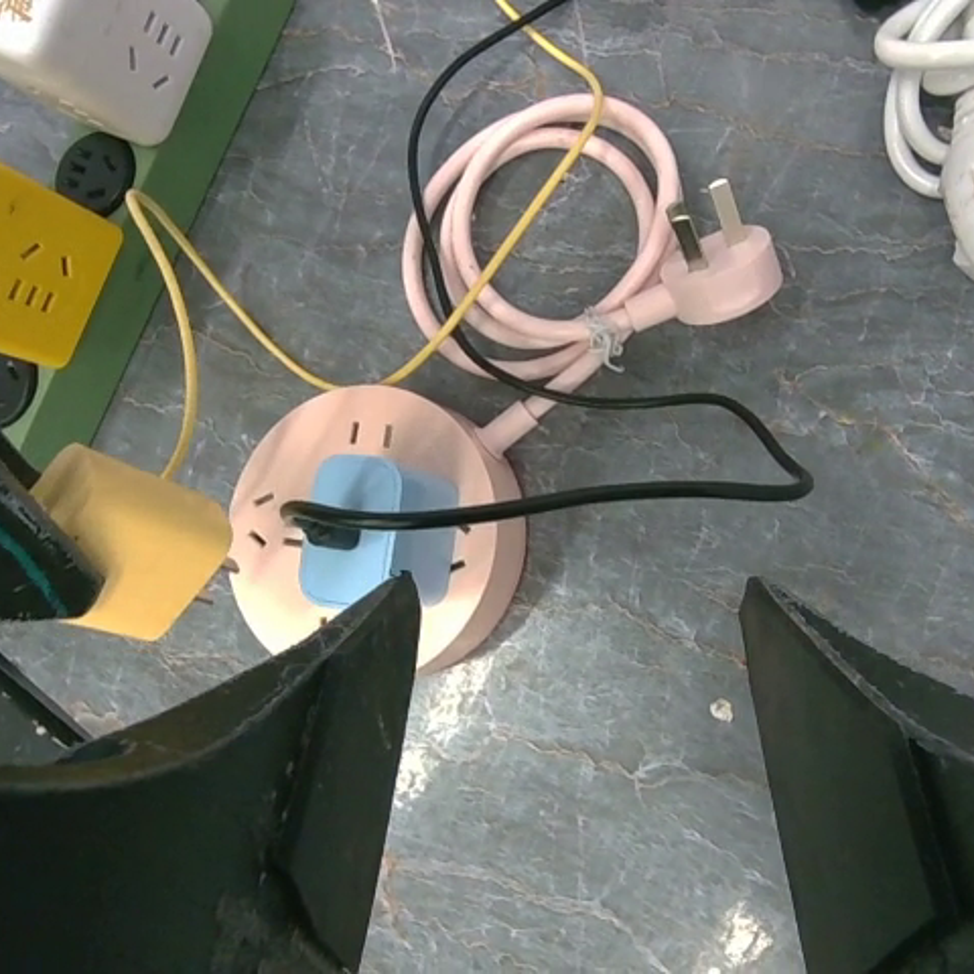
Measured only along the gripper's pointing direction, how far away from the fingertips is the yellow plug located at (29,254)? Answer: Roughly 15.6 centimeters.
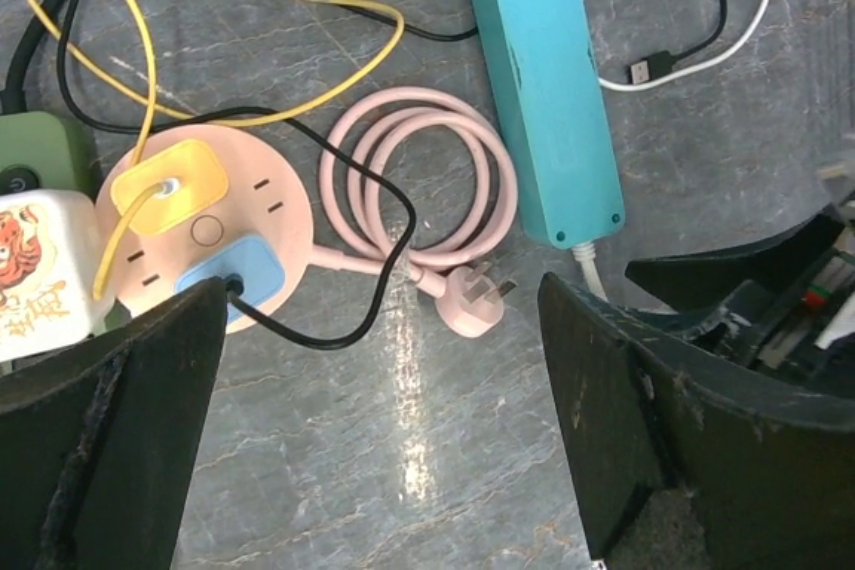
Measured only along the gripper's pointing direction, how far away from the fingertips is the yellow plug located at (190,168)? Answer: Roughly 8.0 centimeters.
